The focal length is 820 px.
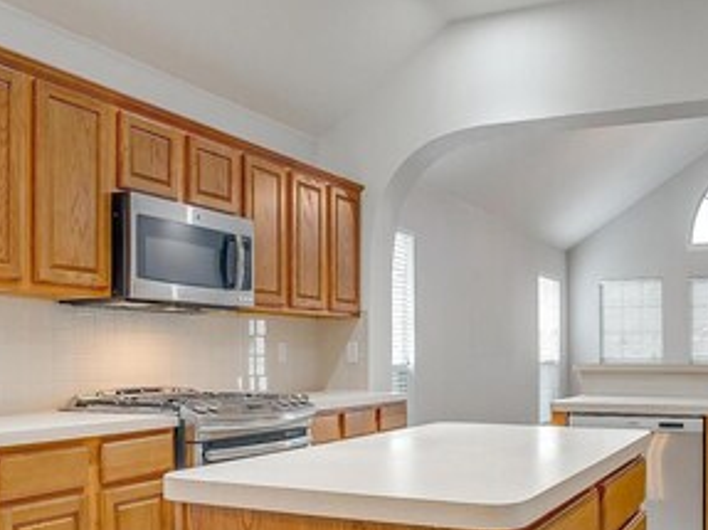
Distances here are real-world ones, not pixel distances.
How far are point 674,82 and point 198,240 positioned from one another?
7.32 ft

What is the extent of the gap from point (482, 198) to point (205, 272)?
392 centimetres

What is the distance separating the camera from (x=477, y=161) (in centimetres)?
626

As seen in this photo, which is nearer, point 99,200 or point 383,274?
point 99,200

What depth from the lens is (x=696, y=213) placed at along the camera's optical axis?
30.8ft

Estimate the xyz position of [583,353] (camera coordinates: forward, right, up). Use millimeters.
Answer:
(9973, 2878, -1109)

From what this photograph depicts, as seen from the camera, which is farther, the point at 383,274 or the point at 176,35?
the point at 383,274

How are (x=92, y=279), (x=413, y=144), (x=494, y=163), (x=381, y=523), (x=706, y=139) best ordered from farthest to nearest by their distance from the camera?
(x=706, y=139), (x=494, y=163), (x=413, y=144), (x=92, y=279), (x=381, y=523)

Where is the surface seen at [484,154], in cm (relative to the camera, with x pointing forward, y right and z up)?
(620, 99, 82)

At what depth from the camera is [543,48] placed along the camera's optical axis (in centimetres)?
405

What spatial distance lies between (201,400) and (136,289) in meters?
0.49

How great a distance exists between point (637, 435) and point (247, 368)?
262cm

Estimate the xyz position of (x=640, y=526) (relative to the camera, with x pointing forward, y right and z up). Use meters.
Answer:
(2.01, 0.74, -0.68)

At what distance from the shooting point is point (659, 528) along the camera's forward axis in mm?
3322

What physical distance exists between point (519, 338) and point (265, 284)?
15.3 ft

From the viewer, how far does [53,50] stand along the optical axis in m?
3.48

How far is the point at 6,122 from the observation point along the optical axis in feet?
9.44

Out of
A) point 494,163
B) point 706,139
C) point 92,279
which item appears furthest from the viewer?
point 706,139

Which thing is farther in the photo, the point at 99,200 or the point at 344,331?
the point at 344,331

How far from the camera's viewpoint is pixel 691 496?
326 cm

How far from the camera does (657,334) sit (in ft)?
31.1

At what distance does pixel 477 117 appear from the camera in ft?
13.9

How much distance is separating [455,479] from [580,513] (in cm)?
31
